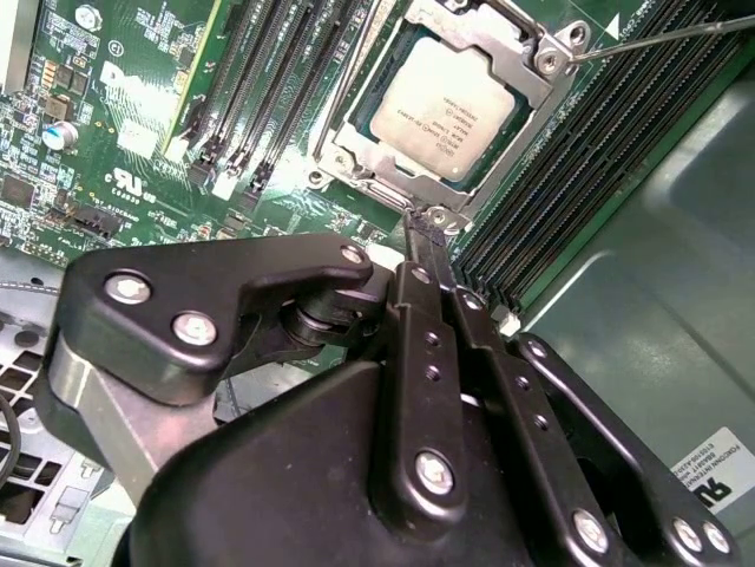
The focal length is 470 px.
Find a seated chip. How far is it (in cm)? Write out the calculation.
Position in the image: (444, 109)
Edge pixels: (412, 159), (479, 53)
Size in the image = √((479 - 412)² + (159 - 53)²) = 125 px
Real size ≈ 4.3 cm
Depth = focal length × real size / size in the image = 470 × 4.3 / 125 = 16.2 cm
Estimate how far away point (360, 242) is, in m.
0.206
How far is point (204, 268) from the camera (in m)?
0.085
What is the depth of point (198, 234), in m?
0.201
